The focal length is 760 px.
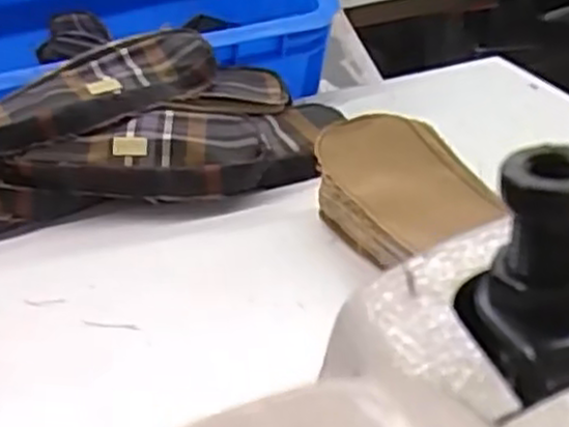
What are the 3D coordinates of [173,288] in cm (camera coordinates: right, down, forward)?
(-6.8, 4.6, 45.9)

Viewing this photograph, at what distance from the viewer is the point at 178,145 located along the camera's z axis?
53.5 centimetres

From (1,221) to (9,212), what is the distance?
0.035 ft

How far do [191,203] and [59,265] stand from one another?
0.102 metres

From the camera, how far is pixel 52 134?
0.525 meters

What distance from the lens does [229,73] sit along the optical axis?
621 millimetres

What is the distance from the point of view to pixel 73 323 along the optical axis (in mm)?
451

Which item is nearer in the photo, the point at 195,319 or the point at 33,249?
the point at 195,319

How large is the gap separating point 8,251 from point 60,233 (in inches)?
1.52

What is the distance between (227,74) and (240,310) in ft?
0.791

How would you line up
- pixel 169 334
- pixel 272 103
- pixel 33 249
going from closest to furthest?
1. pixel 169 334
2. pixel 33 249
3. pixel 272 103

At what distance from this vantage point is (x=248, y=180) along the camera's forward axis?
21.15 inches

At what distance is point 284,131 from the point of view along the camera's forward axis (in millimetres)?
595

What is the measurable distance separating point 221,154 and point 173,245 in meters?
0.075

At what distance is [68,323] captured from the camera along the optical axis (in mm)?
451

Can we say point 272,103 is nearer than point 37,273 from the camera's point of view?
No

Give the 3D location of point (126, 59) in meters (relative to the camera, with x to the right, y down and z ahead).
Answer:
(-0.122, -0.119, 0.576)

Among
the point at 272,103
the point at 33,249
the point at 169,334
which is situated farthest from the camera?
the point at 272,103

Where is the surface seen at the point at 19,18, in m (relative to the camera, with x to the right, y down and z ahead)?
(-0.315, -0.233, 0.869)

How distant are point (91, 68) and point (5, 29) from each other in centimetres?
35.7

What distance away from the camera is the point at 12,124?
1.718ft

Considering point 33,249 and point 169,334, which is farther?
point 33,249

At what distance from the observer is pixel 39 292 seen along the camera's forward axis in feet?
1.518
